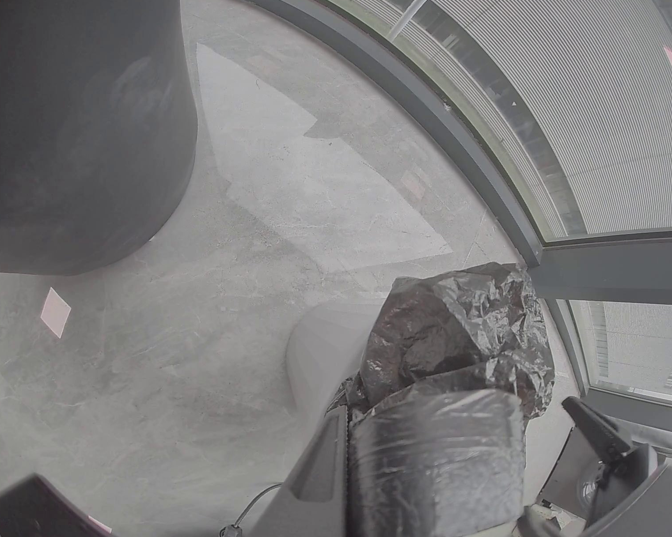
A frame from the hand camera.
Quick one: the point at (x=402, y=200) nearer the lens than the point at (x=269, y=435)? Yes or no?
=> No
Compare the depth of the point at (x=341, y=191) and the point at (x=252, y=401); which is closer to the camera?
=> The point at (x=252, y=401)
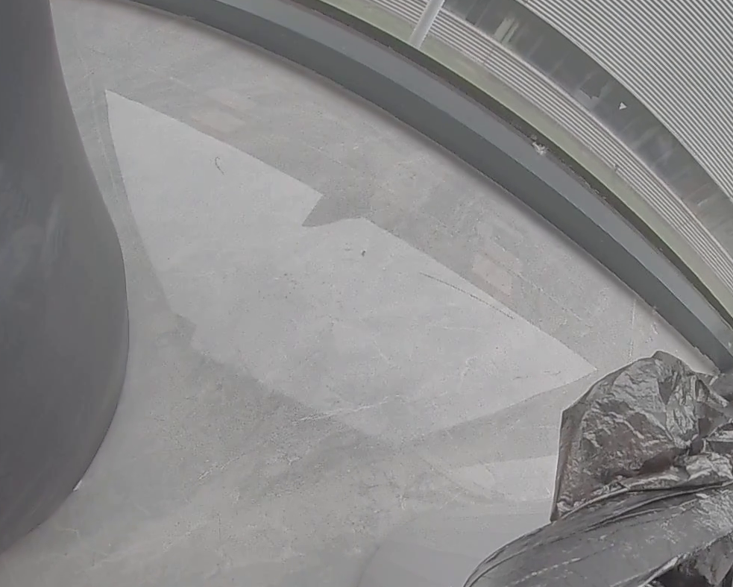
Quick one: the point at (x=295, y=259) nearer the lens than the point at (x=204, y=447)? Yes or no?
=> No
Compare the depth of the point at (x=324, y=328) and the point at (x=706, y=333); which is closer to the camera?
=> The point at (x=324, y=328)
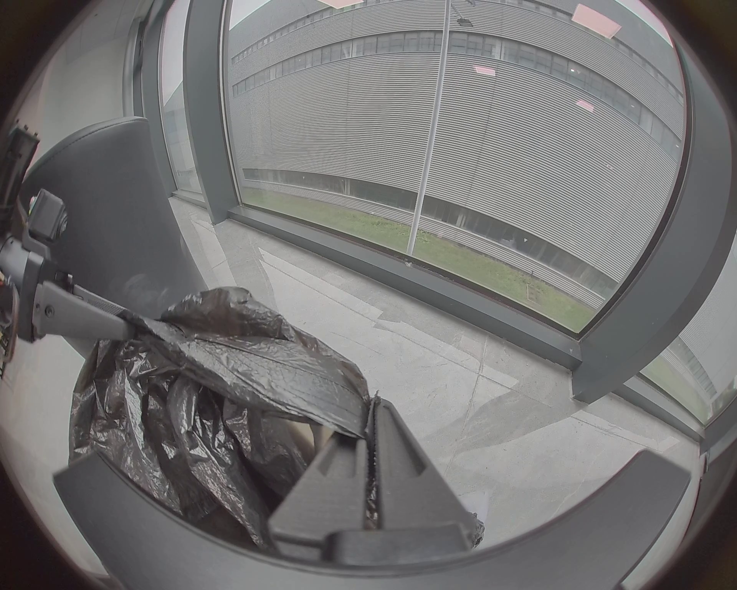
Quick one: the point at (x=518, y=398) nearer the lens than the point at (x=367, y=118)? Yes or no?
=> Yes
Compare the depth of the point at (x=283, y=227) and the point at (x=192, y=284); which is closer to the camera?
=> The point at (x=192, y=284)
